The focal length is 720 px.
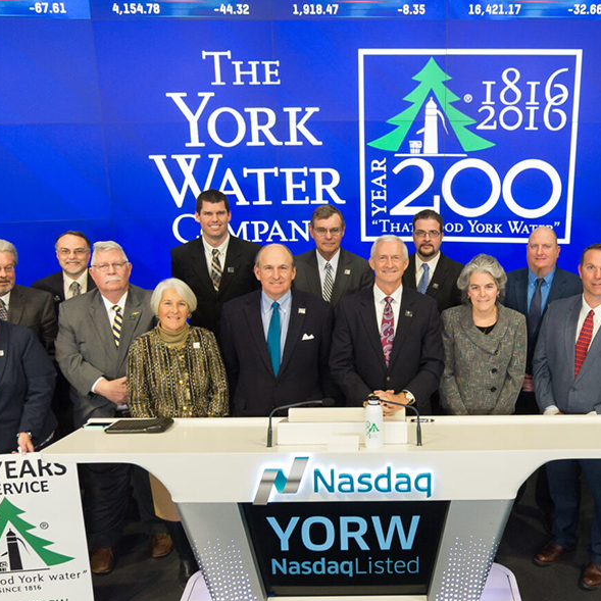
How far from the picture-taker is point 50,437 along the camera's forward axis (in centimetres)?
360

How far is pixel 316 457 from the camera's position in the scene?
2.48 m

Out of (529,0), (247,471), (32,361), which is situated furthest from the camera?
(529,0)

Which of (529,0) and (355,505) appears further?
(529,0)

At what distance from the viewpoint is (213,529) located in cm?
266

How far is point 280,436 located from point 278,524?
371 mm

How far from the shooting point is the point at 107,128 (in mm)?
5405

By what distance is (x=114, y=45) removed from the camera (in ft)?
17.3

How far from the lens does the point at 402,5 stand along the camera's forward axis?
16.9 feet

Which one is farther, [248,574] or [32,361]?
[32,361]

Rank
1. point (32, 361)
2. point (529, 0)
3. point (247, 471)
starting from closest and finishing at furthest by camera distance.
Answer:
point (247, 471) → point (32, 361) → point (529, 0)

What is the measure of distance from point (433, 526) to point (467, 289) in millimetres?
1215

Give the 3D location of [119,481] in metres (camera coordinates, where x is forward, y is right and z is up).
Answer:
(3.77, -0.93, -0.94)

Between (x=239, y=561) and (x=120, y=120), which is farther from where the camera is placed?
(x=120, y=120)

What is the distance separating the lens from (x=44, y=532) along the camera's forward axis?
10.5 feet

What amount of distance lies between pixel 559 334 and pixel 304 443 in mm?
1547

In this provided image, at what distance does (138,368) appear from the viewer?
3311 mm

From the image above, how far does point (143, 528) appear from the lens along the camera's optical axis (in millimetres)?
4203

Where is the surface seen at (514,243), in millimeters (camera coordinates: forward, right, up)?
(5428, 1648, 435)

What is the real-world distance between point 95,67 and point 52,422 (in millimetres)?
2872

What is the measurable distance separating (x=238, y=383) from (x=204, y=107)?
2526mm

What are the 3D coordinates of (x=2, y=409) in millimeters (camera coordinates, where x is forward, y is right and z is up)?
(3433, -1381, -513)

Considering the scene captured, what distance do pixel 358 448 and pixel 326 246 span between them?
2.02 m
